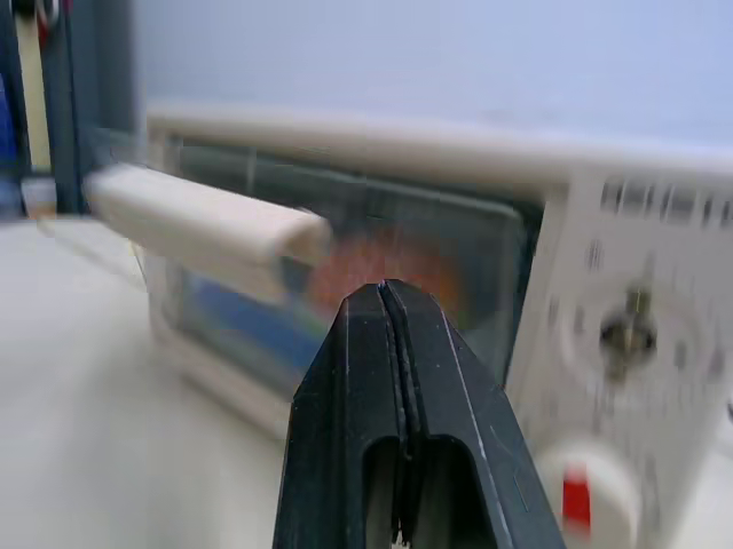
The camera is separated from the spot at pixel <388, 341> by 70 millimetres.
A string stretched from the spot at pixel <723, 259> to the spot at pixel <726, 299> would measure 12 millimetres.
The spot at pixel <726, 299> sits 128 millimetres from the camera.
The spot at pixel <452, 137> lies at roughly 170 millimetres from the camera.
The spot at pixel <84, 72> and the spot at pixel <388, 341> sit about 1130 millimetres from each other.
